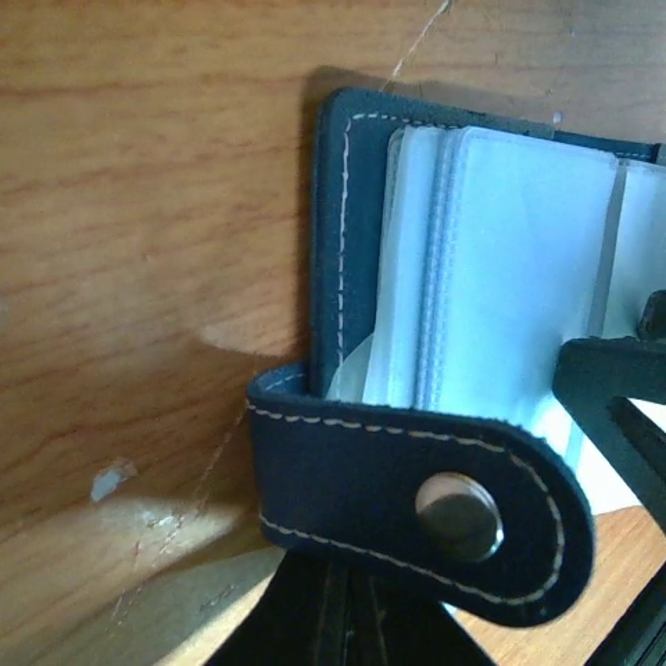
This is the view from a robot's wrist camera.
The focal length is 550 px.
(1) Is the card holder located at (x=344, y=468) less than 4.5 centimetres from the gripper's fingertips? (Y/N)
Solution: Y
